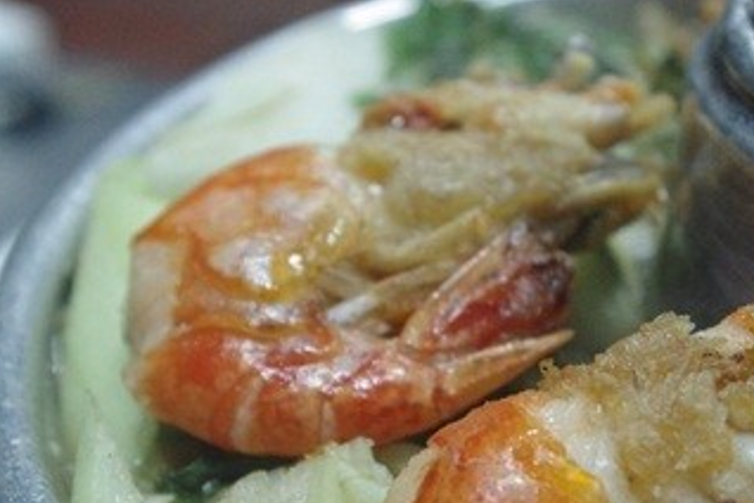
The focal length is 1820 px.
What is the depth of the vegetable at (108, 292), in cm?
27.8
